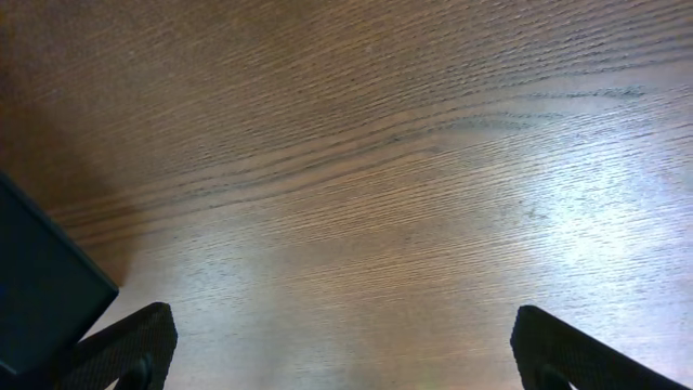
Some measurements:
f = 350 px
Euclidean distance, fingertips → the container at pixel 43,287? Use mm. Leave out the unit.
258
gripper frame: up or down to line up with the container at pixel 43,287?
down
